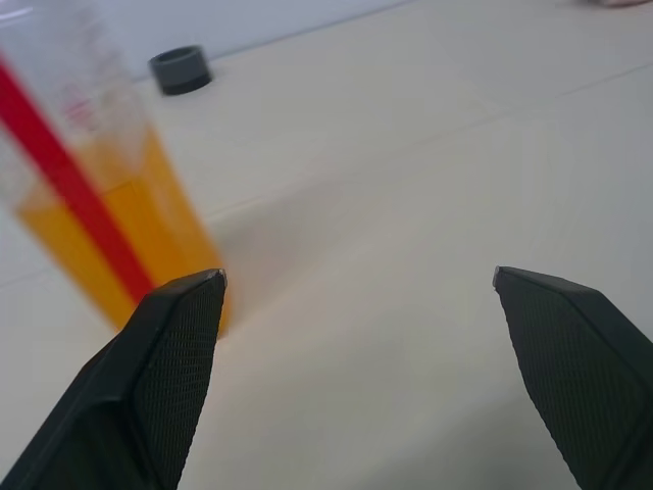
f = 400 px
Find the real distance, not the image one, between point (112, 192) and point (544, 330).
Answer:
Approximately 13.3 centimetres.
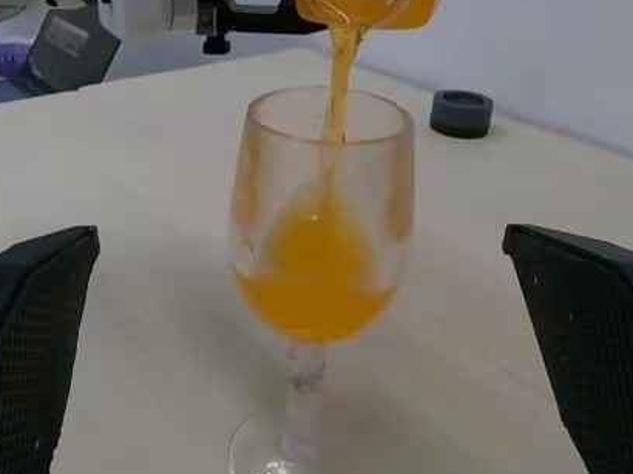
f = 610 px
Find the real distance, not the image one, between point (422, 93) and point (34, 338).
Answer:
Approximately 77.8 centimetres.
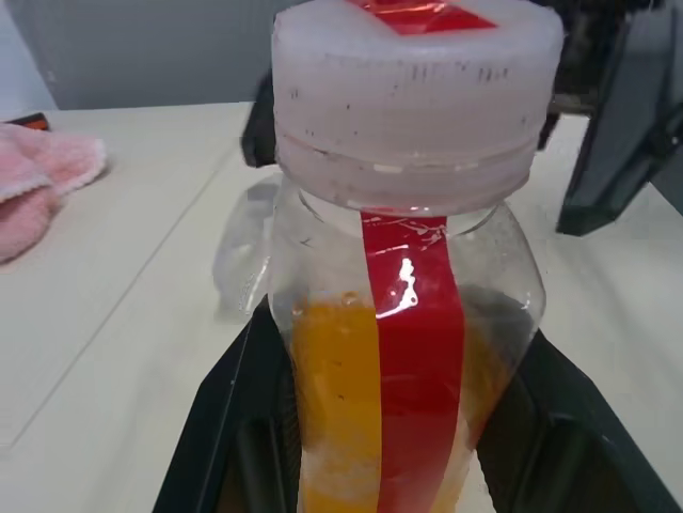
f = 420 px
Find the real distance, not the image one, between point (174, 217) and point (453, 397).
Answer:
Approximately 37.0 centimetres.
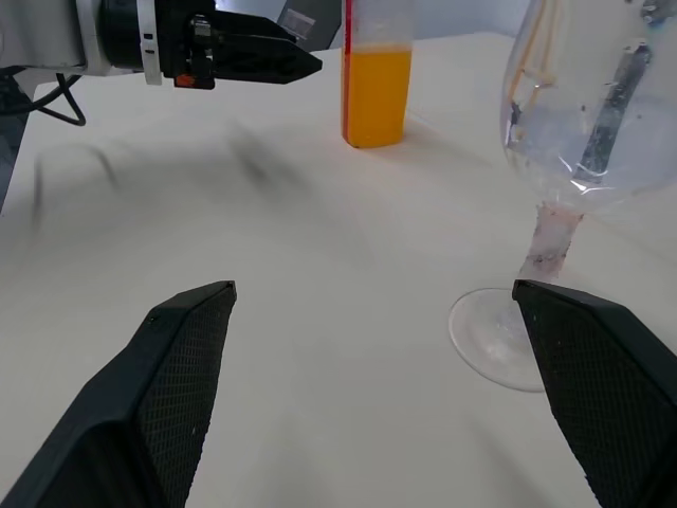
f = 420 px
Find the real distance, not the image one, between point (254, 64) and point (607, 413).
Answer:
Approximately 30.5 centimetres.
